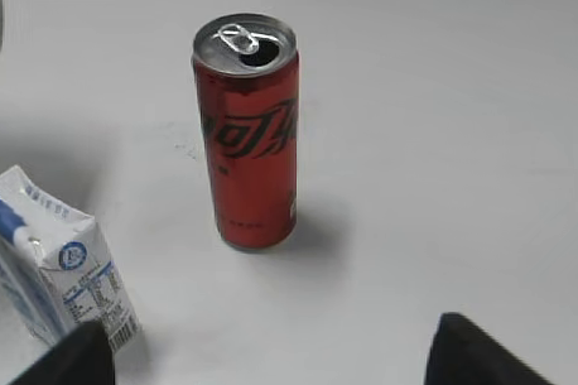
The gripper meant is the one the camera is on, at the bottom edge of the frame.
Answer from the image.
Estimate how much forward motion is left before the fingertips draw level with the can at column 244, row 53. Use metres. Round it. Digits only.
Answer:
0.21
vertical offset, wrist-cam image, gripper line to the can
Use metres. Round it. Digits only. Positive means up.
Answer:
+0.03
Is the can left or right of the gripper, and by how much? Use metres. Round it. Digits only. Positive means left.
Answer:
+0.01
